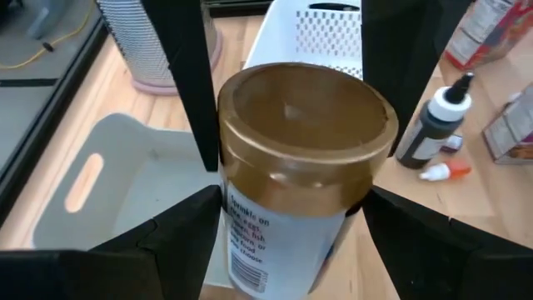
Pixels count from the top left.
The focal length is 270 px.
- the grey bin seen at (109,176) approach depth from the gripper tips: 6 inches.
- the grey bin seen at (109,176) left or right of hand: Left.
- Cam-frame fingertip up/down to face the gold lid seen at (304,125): Up.
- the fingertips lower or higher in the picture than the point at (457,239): Higher.
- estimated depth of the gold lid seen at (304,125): 4 inches.
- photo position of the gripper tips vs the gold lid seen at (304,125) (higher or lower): Lower.
